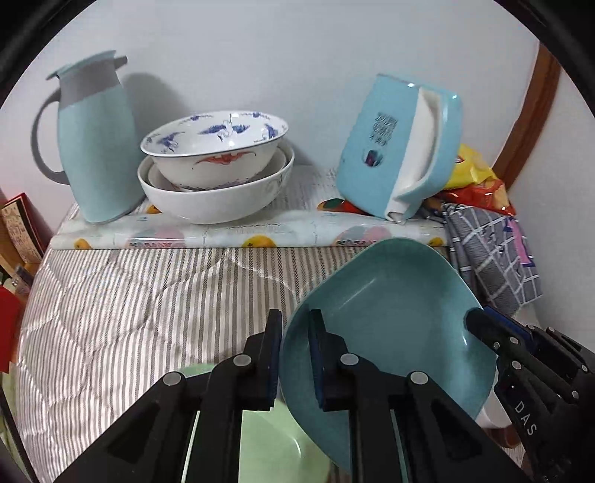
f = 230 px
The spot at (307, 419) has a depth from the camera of 10cm.
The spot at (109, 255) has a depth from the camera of 22cm.
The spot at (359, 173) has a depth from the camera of 28cm.
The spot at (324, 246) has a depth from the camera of 27cm.
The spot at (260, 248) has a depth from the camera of 26cm.
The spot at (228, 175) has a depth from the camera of 21cm.
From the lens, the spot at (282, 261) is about 25cm away.
